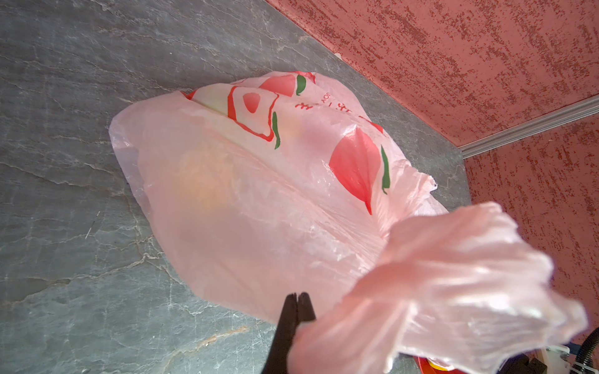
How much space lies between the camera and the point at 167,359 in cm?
20.5

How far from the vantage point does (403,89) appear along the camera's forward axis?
596 millimetres

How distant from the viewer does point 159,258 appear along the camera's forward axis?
22.2 cm

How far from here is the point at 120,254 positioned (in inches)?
8.15

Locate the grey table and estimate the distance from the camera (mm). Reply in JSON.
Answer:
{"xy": [65, 227], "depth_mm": 192}

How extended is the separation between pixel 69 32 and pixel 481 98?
85.5 centimetres

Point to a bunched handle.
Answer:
[454,284]

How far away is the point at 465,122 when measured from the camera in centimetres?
68.0

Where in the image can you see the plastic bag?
[259,210]

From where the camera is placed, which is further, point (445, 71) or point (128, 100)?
point (445, 71)

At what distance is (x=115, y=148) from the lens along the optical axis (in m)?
0.220

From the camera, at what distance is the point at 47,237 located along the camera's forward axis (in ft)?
0.605

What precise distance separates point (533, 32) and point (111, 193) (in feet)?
2.540

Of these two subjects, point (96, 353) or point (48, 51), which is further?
point (48, 51)

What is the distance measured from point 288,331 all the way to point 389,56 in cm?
60.0

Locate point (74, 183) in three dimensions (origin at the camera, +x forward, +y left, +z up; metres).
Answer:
(0.202, 0.215, 0.002)

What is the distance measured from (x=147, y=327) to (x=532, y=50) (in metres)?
0.823

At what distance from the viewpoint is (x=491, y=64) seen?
0.502m

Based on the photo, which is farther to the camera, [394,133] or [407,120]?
[407,120]

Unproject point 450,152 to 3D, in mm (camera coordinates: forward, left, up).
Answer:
(702, -510, 102)
